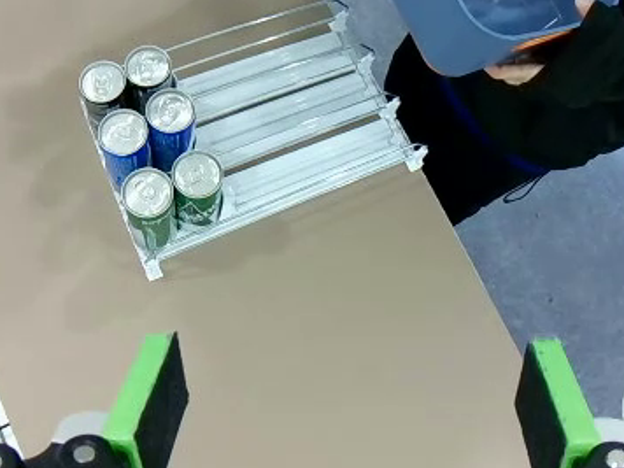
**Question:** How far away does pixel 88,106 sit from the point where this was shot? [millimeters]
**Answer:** 666 millimeters

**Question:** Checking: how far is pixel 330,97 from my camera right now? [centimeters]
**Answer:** 82.4 centimeters

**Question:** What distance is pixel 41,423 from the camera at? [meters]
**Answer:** 0.653 meters

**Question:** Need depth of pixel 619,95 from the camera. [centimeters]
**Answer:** 55.4 centimeters

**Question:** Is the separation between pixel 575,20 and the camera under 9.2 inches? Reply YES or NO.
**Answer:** NO

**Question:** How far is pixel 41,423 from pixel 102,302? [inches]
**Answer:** 6.3 inches

